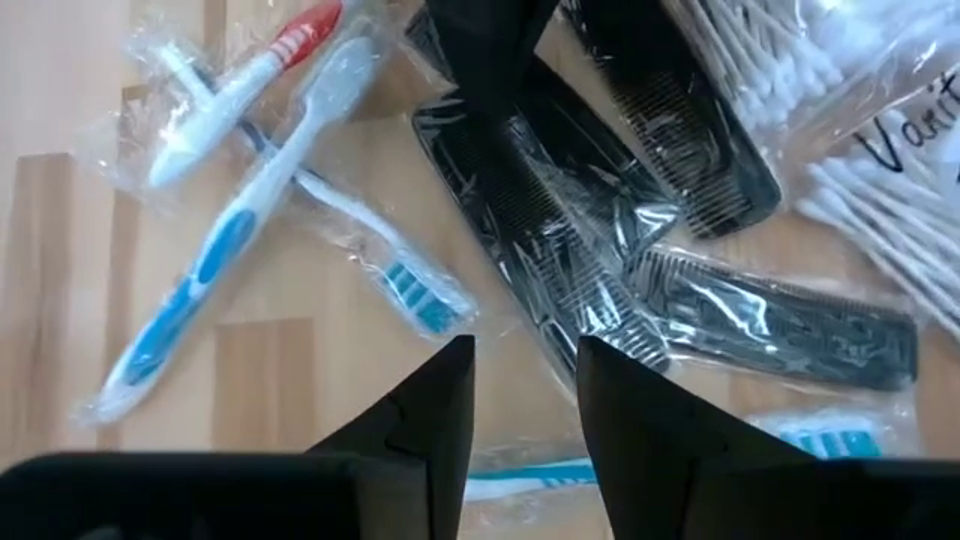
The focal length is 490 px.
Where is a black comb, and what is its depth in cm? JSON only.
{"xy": [788, 330], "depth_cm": 15.6}
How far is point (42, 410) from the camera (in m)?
0.176
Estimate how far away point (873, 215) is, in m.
0.156
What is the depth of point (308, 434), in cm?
16.5
